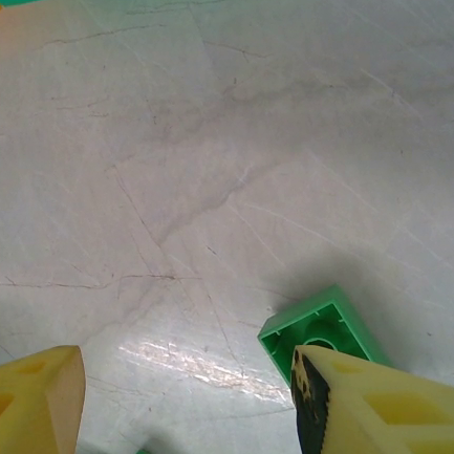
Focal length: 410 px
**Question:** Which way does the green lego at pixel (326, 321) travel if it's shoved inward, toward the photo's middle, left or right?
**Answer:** left

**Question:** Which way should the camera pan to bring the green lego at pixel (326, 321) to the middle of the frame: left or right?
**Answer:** right

